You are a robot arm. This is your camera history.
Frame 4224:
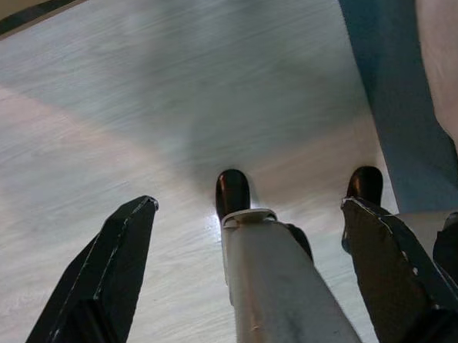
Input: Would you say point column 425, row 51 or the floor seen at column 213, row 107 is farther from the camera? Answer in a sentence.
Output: My answer is the floor seen at column 213, row 107.
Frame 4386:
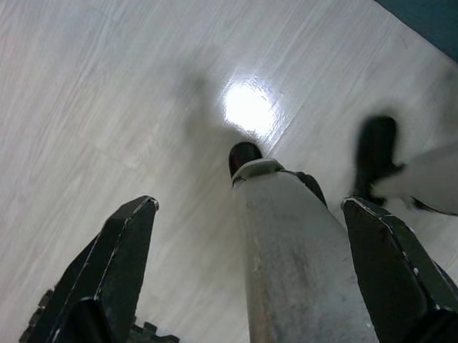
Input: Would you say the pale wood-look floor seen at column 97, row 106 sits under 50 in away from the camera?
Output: yes
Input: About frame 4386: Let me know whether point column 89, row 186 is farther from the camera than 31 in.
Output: no
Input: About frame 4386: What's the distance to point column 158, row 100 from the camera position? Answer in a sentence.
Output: Its depth is about 23.0 in.
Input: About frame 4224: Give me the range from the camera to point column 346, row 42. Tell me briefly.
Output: Maybe 23.4 in.
